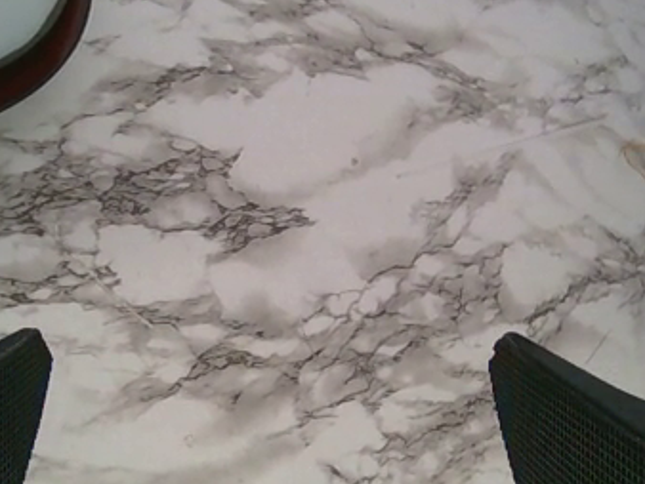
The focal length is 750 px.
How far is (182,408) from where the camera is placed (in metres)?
0.344

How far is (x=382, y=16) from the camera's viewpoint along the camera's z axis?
0.521 meters

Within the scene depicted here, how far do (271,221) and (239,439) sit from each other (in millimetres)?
119

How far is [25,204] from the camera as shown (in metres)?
0.338

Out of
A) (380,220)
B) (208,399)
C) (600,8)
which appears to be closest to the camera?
(208,399)

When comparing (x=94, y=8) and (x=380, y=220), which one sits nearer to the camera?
(x=94, y=8)

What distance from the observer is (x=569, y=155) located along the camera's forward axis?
579 millimetres

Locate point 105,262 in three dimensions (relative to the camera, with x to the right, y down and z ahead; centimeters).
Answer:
(-10.3, 0.9, 34.9)

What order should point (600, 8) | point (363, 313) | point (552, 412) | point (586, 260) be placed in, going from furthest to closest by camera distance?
point (600, 8) → point (586, 260) → point (363, 313) → point (552, 412)

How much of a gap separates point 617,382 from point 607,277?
0.078m

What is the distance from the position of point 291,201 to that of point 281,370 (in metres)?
0.098

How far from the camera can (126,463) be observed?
321 millimetres

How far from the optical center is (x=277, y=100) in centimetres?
44.3

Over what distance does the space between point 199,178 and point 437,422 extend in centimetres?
18.8

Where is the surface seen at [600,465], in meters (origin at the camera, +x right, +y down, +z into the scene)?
(0.037, 0.030, 0.102)

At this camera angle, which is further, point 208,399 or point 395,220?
point 395,220

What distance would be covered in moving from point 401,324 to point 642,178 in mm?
303

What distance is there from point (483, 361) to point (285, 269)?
5.53 inches

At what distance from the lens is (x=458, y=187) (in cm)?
49.9

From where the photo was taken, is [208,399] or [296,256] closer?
[208,399]

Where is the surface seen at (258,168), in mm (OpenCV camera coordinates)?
(-36, -41, 418)

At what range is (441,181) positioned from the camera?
493 millimetres

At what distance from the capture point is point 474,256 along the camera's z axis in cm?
48.3
